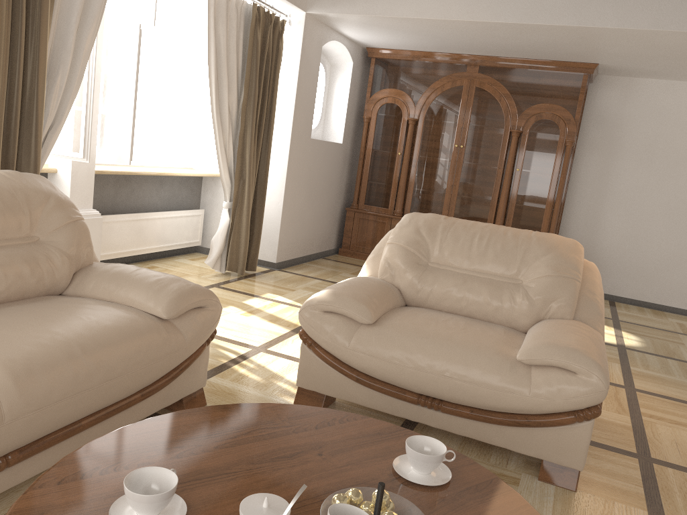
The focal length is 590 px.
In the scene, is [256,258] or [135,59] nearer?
[135,59]

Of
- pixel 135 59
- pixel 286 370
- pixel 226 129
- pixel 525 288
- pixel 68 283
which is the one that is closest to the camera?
pixel 68 283

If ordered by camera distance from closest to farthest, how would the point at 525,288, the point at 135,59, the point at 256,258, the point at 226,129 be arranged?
the point at 525,288 < the point at 135,59 < the point at 226,129 < the point at 256,258

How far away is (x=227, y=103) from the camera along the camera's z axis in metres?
4.62

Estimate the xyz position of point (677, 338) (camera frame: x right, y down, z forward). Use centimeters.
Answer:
(284, 69, 506)

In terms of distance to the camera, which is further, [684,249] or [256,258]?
[684,249]

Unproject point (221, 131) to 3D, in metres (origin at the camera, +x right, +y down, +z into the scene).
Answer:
(-0.96, -0.98, 4.65)

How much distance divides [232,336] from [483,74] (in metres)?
4.01

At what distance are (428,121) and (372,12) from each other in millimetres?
1634

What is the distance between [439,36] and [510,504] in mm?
4772

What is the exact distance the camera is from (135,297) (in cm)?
230

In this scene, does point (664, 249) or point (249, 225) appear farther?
point (664, 249)

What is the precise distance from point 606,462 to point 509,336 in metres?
0.69

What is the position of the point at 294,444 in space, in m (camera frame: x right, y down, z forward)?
(-0.13, 0.49, 1.56)

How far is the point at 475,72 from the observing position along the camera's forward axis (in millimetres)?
6080

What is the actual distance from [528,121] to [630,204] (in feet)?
4.66

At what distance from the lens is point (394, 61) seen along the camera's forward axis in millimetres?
6389

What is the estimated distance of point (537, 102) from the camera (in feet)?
19.3

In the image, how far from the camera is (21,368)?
1.67 metres

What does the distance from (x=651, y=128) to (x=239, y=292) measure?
4476mm

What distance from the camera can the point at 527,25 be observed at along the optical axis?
15.0 feet

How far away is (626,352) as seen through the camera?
4.39 meters

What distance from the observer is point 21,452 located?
1.70 m
